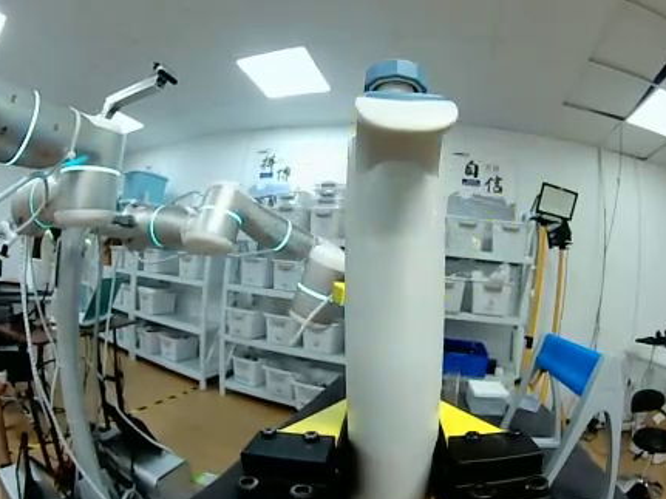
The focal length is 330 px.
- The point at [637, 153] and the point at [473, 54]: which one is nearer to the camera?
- the point at [473, 54]
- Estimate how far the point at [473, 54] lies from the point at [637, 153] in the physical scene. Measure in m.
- about 2.04 m
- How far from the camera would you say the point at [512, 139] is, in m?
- about 2.54 m
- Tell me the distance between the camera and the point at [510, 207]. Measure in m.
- about 2.46 m
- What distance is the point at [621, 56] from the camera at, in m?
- about 1.13 m
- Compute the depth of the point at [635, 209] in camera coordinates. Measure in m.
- about 2.06 m
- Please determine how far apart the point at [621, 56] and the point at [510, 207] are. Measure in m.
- about 1.62 m
